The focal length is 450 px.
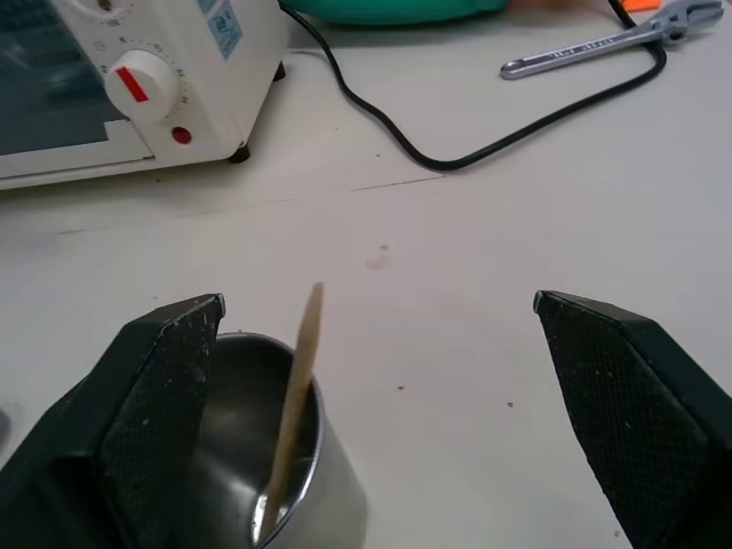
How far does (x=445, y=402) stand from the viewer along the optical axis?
0.610 feet

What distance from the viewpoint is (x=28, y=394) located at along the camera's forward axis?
0.831 ft

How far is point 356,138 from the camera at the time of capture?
1.150 ft

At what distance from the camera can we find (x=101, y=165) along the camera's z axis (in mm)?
345

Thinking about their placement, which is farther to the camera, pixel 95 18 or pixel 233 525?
pixel 95 18

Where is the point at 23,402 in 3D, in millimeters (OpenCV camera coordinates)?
(-186, 72, 250)

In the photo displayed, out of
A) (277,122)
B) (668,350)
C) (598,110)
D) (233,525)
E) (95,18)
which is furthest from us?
(277,122)

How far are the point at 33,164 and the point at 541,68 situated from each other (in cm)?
39.8

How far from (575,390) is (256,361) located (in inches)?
3.55

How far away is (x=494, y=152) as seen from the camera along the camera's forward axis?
0.959ft

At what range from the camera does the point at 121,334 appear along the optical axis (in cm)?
7.4

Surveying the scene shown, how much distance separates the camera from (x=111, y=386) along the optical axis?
63mm

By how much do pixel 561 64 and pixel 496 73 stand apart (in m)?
0.048

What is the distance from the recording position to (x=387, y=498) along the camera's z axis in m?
0.172

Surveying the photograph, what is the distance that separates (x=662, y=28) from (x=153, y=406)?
0.411 metres

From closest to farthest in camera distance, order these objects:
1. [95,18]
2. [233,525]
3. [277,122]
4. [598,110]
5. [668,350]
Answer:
[668,350]
[233,525]
[95,18]
[598,110]
[277,122]

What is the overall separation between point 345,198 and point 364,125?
8.5 cm

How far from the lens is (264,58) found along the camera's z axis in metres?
0.368

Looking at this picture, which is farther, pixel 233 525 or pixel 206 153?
pixel 206 153

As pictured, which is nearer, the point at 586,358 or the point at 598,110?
the point at 586,358

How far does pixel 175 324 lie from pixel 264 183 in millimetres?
274

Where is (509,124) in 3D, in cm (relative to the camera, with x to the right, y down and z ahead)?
(10.5, -10.4, 31.7)

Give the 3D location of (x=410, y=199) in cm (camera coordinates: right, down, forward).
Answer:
(3.2, -4.7, 29.1)
